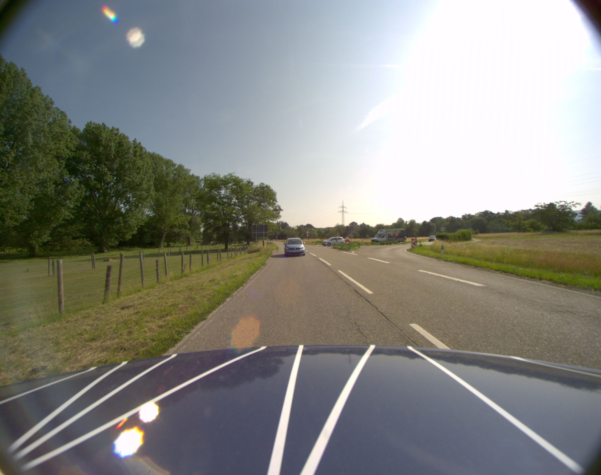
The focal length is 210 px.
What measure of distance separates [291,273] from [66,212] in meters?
53.7

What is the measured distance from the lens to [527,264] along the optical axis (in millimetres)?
9653

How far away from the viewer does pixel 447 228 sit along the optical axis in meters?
34.0

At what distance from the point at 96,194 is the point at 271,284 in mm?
70977

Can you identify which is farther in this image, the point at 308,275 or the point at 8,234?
the point at 8,234

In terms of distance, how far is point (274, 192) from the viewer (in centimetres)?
5465

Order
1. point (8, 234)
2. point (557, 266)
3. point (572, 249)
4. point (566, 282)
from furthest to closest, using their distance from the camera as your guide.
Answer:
point (8, 234), point (572, 249), point (557, 266), point (566, 282)

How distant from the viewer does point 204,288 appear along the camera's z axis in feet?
24.1

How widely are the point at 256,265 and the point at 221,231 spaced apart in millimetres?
42599

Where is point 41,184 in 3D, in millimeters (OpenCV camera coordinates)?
(-49079, -10413, 39752)

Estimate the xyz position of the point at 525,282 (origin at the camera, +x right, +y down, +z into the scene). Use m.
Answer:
(7.65, 1.44, 7.21)

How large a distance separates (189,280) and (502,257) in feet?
54.6

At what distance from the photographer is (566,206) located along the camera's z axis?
45.3 metres

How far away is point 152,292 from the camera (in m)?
8.73

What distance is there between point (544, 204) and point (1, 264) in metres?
104

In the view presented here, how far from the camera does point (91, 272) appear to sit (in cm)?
1962

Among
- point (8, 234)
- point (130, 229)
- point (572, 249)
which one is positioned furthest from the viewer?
point (130, 229)

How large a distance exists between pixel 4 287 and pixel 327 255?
21.7 meters

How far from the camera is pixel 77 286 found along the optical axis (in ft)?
40.8

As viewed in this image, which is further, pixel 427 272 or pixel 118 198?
pixel 118 198

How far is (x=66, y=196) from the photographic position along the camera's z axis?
46.2 metres

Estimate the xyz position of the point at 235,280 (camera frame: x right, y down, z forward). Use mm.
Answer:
(-2454, 1497, 7825)

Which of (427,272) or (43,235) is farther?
(43,235)
